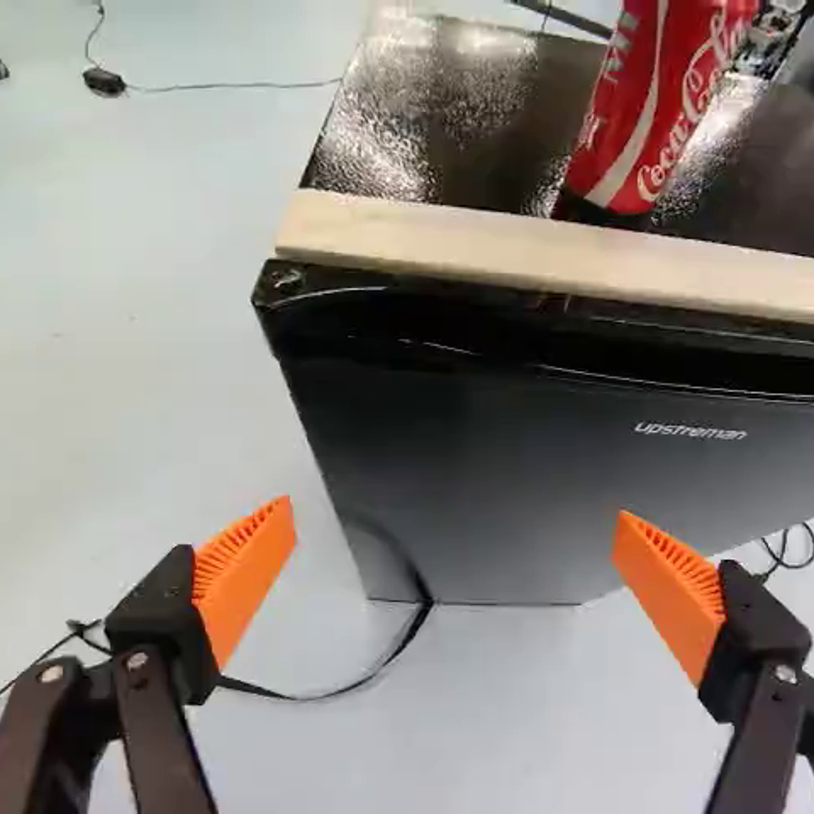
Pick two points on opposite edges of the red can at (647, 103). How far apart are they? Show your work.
Real size ≈ 5.4 cm
Edges: (596, 86), (699, 121)
Size in the image = sqrt((699 - 596)^2 + (121 - 86)^2) = 109 px
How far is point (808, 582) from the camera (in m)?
1.007
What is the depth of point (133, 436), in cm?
91.3
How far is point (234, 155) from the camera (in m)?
1.567
